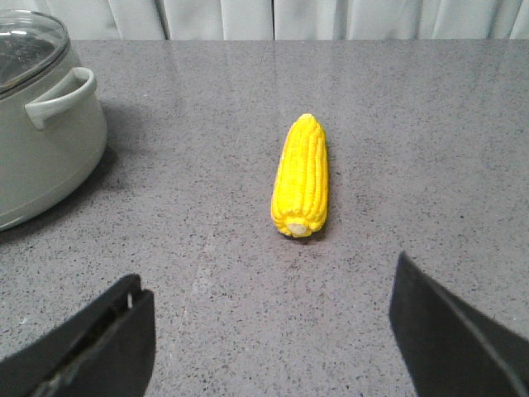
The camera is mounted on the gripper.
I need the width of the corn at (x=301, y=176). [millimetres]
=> about 51 millimeters
